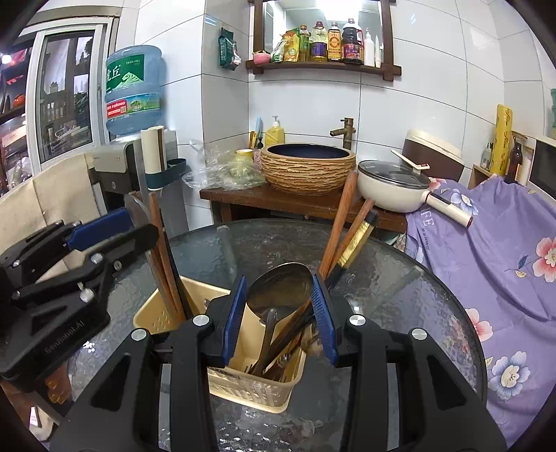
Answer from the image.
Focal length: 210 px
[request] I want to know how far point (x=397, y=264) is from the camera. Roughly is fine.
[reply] The depth is 0.44 m.
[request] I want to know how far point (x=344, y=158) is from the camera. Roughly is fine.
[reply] The depth is 0.70 m.
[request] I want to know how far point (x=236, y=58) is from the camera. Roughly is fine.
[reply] The depth is 0.72 m.
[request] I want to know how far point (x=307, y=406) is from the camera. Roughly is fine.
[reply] The depth is 0.20 m.
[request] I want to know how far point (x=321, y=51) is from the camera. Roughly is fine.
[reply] The depth is 0.73 m.
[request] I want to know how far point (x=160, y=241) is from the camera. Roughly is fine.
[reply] The depth is 0.17 m.
